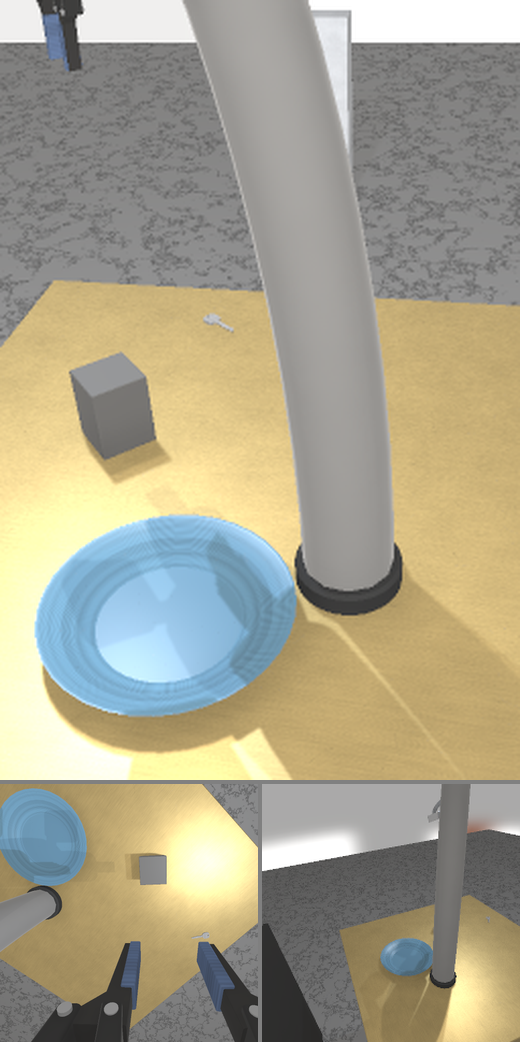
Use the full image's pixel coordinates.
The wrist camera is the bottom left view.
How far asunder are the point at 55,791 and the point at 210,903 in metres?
0.456

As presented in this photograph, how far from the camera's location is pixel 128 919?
0.505 metres

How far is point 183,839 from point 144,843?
3.66 inches

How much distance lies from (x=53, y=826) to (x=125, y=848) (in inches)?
6.79

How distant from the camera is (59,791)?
0.424 meters

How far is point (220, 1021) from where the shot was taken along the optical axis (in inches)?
62.17

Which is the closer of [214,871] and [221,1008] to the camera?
[221,1008]

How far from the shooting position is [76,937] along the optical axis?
1.776 feet

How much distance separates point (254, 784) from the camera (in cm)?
99.5

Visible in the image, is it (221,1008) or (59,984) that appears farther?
(59,984)

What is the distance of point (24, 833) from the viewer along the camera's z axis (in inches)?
18.09

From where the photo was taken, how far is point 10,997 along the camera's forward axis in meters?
1.729

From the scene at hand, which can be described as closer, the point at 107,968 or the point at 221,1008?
the point at 221,1008

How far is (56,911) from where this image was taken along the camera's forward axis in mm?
500

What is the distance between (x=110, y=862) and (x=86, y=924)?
0.608 feet

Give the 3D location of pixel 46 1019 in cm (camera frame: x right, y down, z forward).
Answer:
(-76.5, 99.2, 177.7)

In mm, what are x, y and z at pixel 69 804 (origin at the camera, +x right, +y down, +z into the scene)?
(-135, -249, 430)
